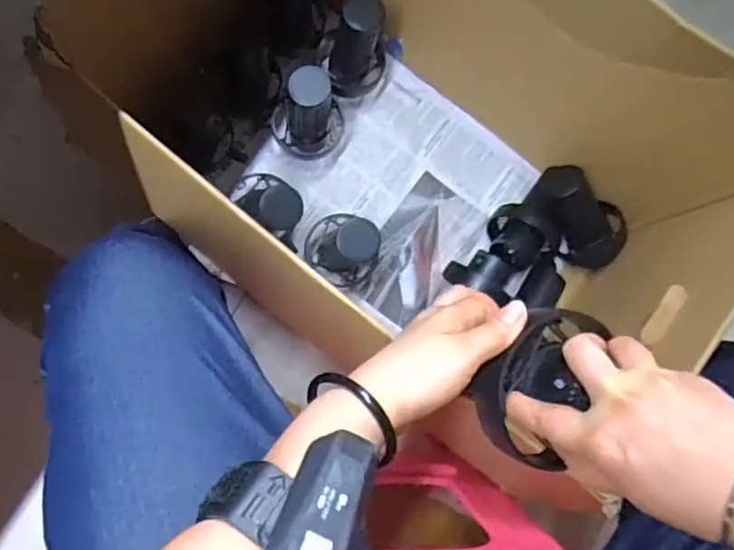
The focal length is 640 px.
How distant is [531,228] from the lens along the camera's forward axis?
905mm

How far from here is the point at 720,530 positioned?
306mm

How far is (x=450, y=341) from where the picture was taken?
374 millimetres

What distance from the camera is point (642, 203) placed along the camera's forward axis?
35.66 inches

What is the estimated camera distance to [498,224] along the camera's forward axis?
0.93 meters

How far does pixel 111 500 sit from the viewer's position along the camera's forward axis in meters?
0.32

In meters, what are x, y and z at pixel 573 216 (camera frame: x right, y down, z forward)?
(0.283, -0.080, 0.908)

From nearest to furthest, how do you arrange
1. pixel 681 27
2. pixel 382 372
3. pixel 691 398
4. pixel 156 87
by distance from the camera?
pixel 691 398 < pixel 382 372 < pixel 681 27 < pixel 156 87

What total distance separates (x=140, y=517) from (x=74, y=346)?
0.10m

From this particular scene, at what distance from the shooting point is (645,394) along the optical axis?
13.07 inches

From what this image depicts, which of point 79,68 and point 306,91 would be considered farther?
point 306,91

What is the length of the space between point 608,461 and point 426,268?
0.62 m

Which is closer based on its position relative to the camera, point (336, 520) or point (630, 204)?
point (336, 520)

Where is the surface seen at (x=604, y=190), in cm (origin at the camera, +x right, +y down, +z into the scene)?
(33.3, -11.9, 93.3)

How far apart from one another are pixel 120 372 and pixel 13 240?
612 mm

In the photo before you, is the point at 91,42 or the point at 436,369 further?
the point at 91,42

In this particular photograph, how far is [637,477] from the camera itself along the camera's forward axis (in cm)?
32.1

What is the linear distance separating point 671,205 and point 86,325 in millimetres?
763

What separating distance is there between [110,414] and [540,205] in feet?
2.24

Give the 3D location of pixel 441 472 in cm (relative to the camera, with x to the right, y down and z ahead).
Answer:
(8.1, 21.8, 72.0)

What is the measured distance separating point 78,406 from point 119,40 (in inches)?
19.44

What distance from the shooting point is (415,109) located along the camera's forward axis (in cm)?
97.5

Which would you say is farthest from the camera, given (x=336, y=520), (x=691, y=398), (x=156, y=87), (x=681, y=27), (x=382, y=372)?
(x=156, y=87)
